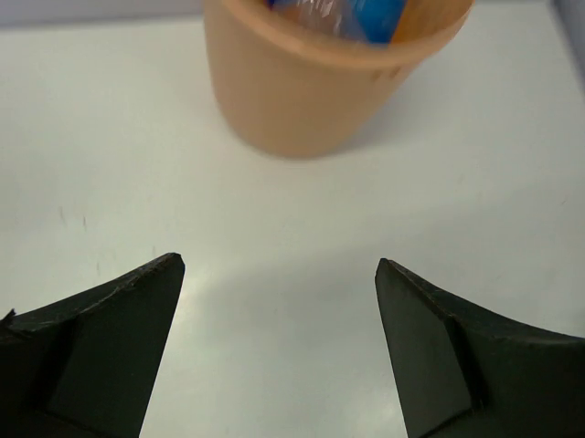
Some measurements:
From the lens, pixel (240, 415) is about 41.1 cm away.
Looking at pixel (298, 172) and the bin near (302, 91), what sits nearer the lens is the bin near (302, 91).
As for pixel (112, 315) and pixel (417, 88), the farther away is pixel (417, 88).
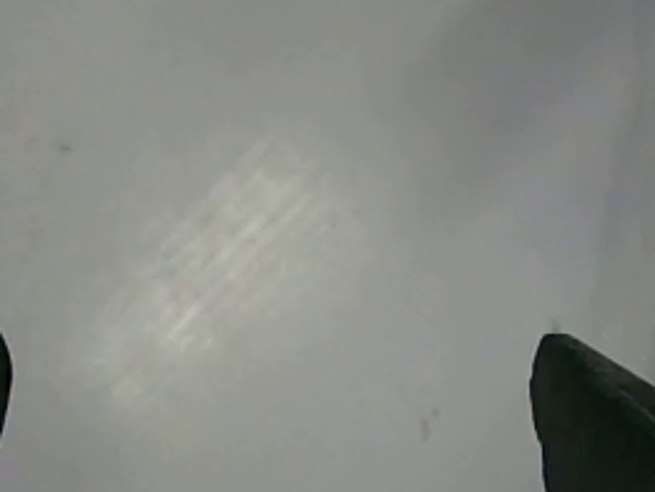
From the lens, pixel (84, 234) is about 34.1 cm away.
